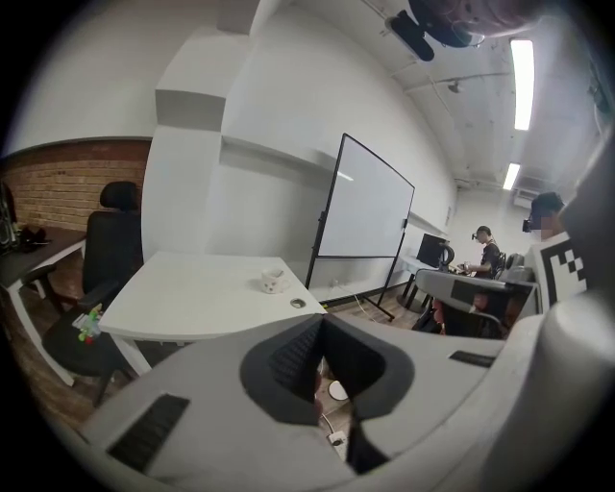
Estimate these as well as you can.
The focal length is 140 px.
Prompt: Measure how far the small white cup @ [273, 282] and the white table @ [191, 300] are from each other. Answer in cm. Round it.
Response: 32 centimeters.

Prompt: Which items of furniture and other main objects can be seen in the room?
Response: The room contains tables, office chairs, a standing board with a dark frame, a computer monitor, a small patterned white container and ceiling lights.

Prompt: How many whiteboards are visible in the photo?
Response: There is one whiteboard visible in the photo.

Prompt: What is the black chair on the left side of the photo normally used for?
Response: It is normally used for sitting, typically while working at a desk.

